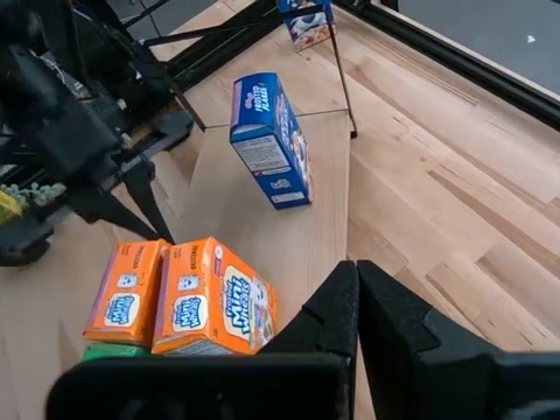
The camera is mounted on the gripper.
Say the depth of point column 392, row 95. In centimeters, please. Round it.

51

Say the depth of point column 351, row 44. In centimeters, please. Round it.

58

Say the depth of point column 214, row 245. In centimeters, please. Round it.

28

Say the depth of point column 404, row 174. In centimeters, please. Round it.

44

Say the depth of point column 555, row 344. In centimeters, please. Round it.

30

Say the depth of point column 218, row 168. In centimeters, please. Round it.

48

